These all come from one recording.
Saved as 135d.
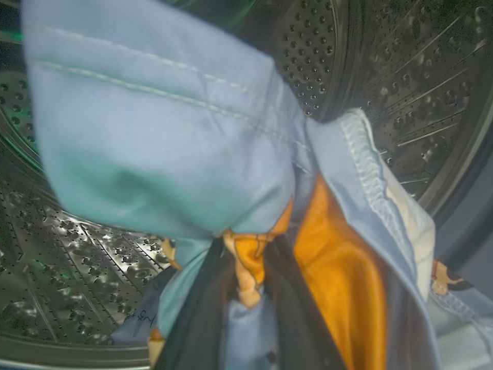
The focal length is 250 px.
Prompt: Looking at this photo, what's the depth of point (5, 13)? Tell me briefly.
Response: About 238 mm from the camera.

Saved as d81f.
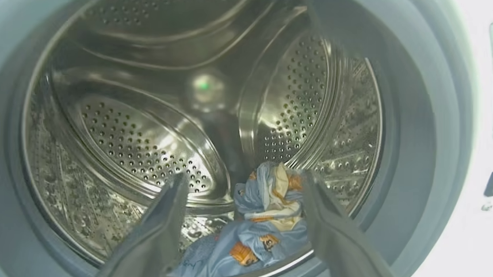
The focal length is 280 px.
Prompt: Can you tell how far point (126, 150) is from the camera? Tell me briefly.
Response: Roughly 519 mm.

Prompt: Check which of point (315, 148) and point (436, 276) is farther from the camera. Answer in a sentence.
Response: That's point (315, 148).

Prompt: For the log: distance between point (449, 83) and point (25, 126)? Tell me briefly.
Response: Approximately 288 mm.

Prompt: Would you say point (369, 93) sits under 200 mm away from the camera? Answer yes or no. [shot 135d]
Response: no

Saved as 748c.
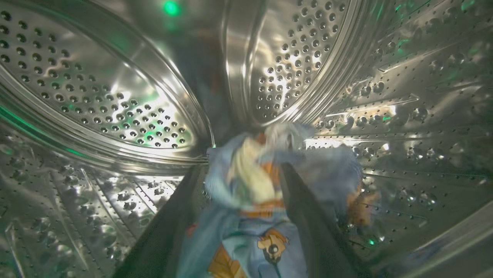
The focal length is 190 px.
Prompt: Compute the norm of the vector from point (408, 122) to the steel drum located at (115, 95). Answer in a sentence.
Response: It's about 383 mm.

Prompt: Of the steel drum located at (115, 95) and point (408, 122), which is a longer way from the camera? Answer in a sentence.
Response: The steel drum located at (115, 95) lies farther out.

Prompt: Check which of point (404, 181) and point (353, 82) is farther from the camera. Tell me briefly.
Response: Point (353, 82), by depth.

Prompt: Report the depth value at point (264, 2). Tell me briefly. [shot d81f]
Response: 429 mm, roughly.

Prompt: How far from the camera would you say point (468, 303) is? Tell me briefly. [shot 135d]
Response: Estimated at 98 mm.

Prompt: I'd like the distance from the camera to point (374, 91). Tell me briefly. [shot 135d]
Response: Estimated at 332 mm.

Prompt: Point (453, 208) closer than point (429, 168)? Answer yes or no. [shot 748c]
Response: yes

